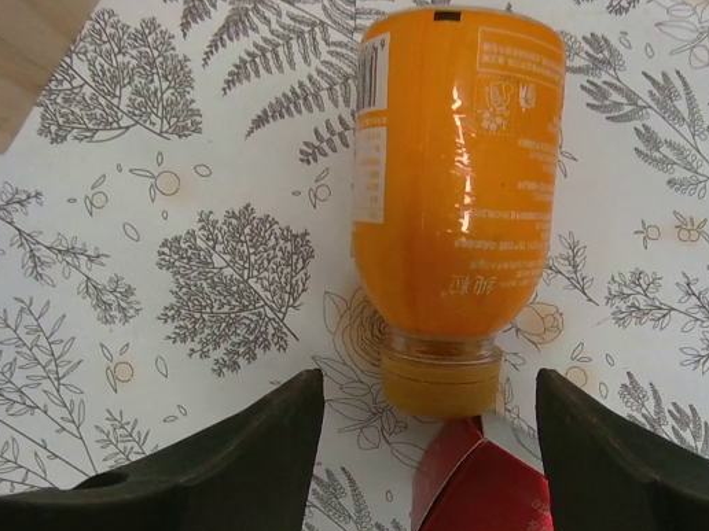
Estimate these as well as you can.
The real-world length of the slim orange bottle comes to approximately 115 mm.
Relative to the camera, the slim orange bottle sits at a depth of 138 mm.
Side to side, the width of the slim orange bottle is about 58 mm.
